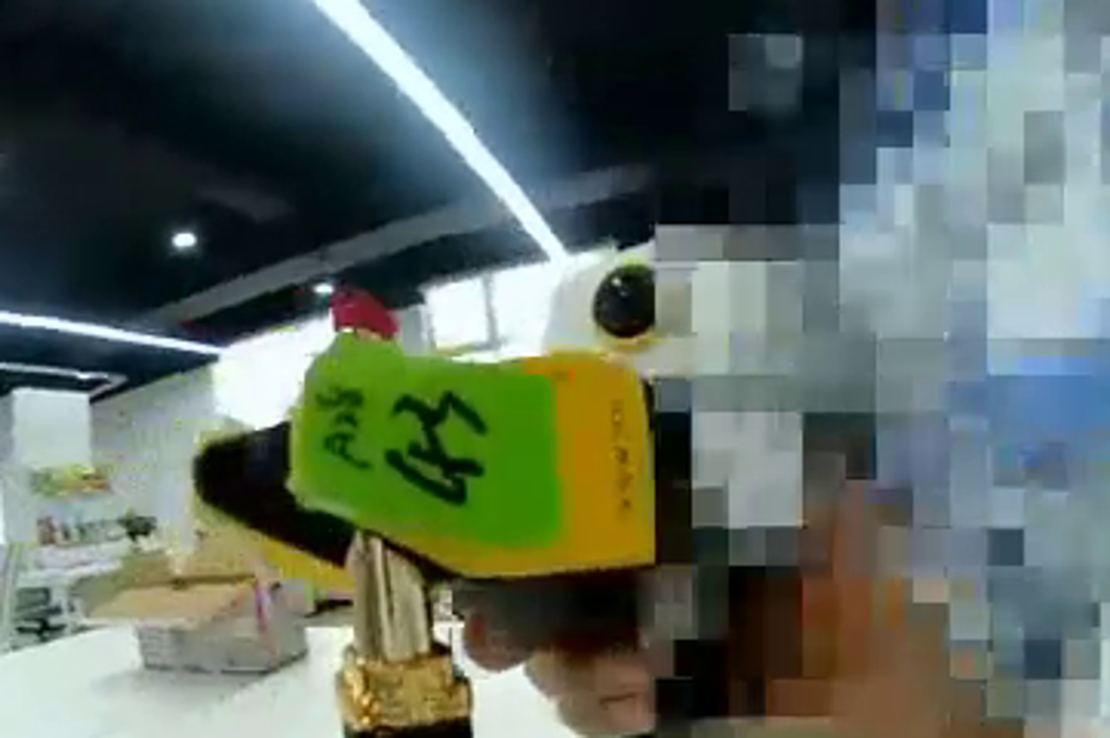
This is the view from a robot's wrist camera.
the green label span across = 0.02 meters
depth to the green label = 0.08 meters
